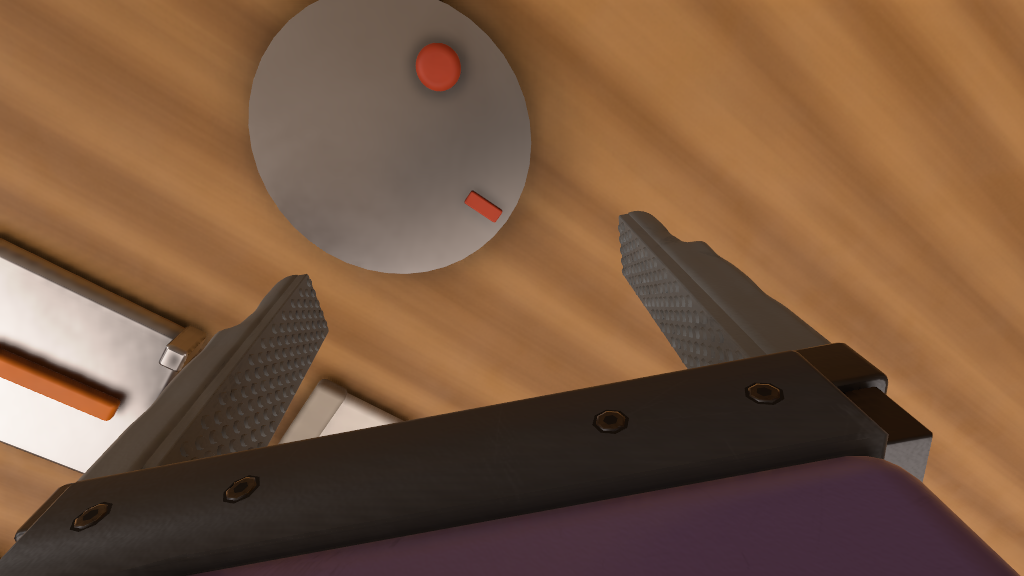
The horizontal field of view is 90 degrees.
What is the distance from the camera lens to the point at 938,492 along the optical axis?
16.39 inches

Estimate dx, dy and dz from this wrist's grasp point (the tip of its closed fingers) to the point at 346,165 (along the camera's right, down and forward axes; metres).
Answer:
(-0.069, -0.058, 0.076)

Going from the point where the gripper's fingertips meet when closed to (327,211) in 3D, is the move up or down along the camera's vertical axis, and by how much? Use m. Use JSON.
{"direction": "up", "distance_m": 0.035}

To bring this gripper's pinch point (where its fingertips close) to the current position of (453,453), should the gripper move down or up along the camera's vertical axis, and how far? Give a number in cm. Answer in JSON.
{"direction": "down", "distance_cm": 2.7}

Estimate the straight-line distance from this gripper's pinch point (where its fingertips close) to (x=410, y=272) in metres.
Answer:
0.11

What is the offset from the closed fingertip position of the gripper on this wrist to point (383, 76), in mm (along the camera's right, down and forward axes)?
(-46, -96, 60)

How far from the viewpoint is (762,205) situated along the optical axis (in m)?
0.31

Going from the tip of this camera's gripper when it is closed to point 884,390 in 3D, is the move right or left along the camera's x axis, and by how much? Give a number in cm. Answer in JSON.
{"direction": "right", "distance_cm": 7.5}

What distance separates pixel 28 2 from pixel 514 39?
0.761ft

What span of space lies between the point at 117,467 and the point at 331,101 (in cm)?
19.7

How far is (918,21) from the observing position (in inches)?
10.62

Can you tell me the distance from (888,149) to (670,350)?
173mm

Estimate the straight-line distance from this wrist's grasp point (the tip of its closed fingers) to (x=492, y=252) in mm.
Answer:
124

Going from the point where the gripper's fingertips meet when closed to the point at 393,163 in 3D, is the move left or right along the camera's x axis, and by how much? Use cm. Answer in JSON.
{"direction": "left", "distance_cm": 4.5}

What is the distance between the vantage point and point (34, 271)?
0.28 metres

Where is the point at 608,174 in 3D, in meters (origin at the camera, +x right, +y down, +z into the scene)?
(0.055, -0.065, 0.293)

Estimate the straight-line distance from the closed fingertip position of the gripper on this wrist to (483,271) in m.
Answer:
0.13

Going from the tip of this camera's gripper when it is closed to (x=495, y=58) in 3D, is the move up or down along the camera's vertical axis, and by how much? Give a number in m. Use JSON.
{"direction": "up", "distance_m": 0.105}

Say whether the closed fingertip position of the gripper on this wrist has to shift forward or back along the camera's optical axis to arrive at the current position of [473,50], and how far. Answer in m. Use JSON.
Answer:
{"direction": "forward", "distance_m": 0.058}

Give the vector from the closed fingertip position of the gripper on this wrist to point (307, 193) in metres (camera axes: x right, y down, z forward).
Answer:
(-0.091, -0.044, 0.080)
